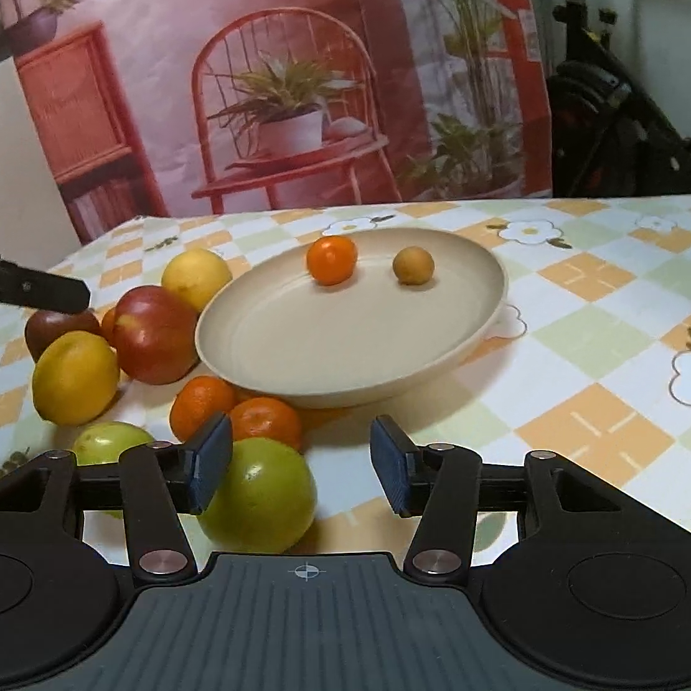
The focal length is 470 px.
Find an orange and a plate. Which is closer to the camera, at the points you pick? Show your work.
Orange: at (206, 397), depth ≈ 22.0 cm
Plate: at (361, 341), depth ≈ 27.9 cm
Compare the depths: 22.0 < 27.9
Closer to the camera: orange
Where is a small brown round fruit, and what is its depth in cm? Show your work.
Position in the image: (414, 265)
Opposite edges: (392, 265), (434, 265)
Apparent span = 434 - 392 = 42 px
True span ≈ 2.9 cm
Distance from the camera = focal length × true span / apparent span = 470 × 2.9 / 42 = 32.5 cm
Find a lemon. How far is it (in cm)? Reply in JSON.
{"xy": [75, 377], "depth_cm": 25.6}
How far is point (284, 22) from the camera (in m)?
0.845
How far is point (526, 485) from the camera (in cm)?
8.1
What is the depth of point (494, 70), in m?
0.987
